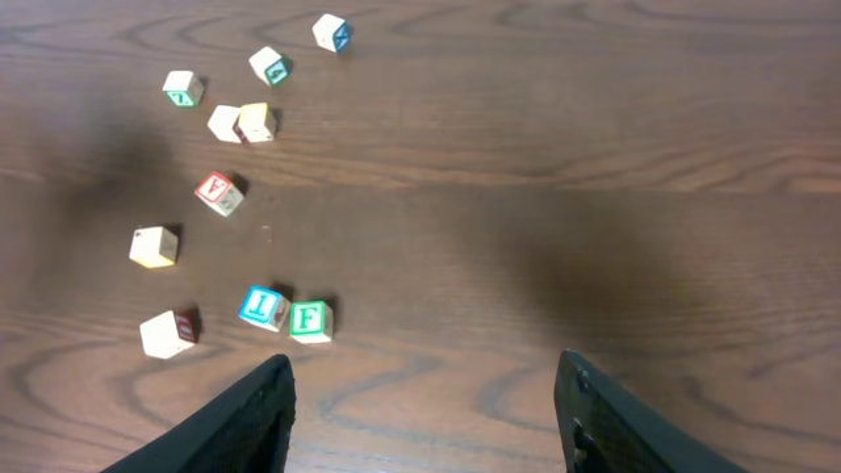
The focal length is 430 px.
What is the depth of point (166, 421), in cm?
37.5
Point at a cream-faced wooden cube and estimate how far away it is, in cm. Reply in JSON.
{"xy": [153, 254], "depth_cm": 41.5}
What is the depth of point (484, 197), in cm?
44.0
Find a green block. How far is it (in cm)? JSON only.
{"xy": [310, 314], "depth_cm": 37.3}
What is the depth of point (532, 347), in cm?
37.3
